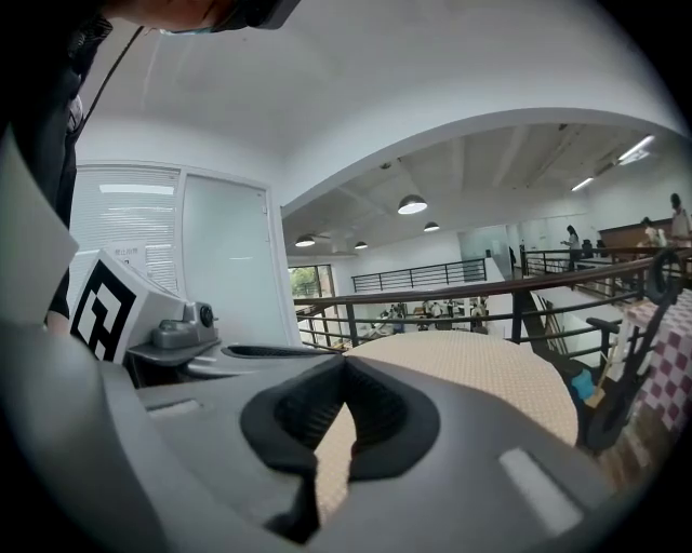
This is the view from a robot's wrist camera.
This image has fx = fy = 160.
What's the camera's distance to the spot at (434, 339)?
Approximately 85.8 cm.
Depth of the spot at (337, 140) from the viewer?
The depth is 143.3 cm.
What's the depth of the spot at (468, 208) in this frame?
Maybe 544.1 cm.
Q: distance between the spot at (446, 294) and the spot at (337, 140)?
It's about 179.9 cm.
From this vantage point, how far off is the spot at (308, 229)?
Somewhere near 575.7 cm.
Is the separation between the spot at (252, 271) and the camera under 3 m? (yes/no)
Yes.
